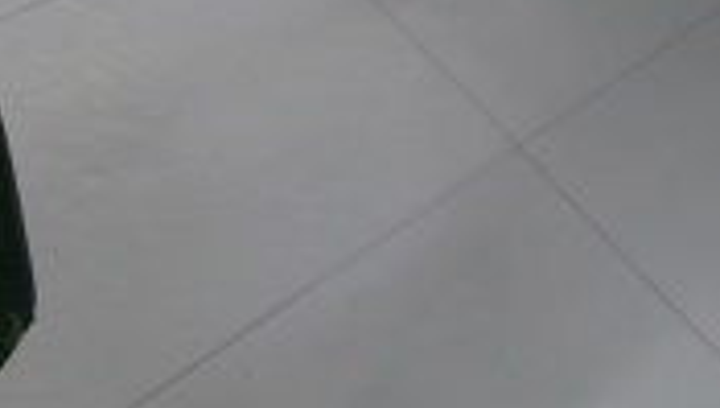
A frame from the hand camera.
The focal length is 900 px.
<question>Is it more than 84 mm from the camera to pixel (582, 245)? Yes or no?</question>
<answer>Yes</answer>
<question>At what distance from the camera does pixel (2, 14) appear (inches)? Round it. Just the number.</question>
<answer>8</answer>
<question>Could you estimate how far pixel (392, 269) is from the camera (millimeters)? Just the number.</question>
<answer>182</answer>
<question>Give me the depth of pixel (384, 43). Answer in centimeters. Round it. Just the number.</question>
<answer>21</answer>
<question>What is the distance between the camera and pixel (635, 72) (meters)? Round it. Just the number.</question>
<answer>0.21</answer>
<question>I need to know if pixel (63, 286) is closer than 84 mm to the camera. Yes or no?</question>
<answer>No</answer>
